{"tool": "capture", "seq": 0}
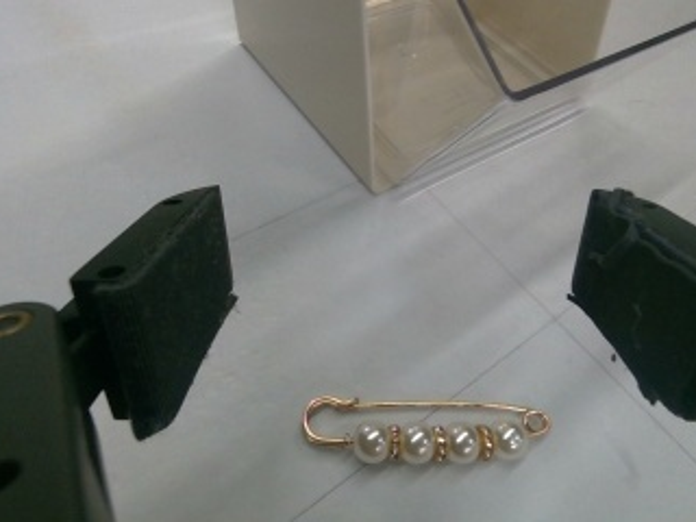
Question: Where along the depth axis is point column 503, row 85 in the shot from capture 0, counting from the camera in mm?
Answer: The depth is 113 mm.

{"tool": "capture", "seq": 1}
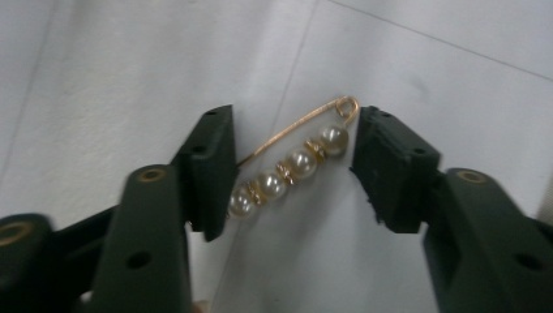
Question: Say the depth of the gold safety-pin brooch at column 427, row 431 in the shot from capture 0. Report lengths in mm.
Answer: Roughly 139 mm from the viewpoint.

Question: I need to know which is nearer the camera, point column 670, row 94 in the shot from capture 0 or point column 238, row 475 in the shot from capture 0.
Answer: Point column 238, row 475 in the shot from capture 0, by the look of it.

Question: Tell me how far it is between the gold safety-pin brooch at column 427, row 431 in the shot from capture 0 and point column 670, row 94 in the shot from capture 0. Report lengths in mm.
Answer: They're about 238 mm apart.

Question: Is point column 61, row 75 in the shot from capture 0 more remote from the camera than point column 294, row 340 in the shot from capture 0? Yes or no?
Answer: Yes

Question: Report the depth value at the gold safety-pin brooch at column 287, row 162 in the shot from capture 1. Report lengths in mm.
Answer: Looks like 104 mm.

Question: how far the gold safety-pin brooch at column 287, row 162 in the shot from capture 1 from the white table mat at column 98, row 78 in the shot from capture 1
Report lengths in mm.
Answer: About 80 mm apart.

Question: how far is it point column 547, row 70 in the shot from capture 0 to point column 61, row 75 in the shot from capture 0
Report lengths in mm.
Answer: Approximately 245 mm.

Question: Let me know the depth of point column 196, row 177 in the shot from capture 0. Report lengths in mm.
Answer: Point column 196, row 177 in the shot from capture 0 sits about 200 mm away.

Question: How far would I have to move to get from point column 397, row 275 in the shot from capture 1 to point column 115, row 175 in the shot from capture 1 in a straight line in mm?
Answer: Approximately 116 mm.

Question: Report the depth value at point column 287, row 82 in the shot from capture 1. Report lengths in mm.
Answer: Its depth is about 108 mm.

